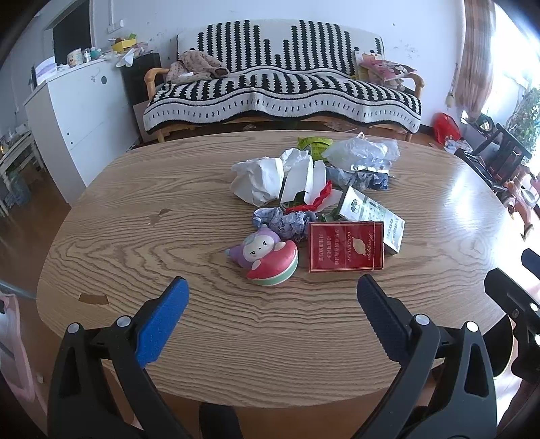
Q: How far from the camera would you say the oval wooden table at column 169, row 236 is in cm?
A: about 27.6 cm
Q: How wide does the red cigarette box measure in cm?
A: about 5.5 cm
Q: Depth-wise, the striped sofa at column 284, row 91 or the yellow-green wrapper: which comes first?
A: the yellow-green wrapper
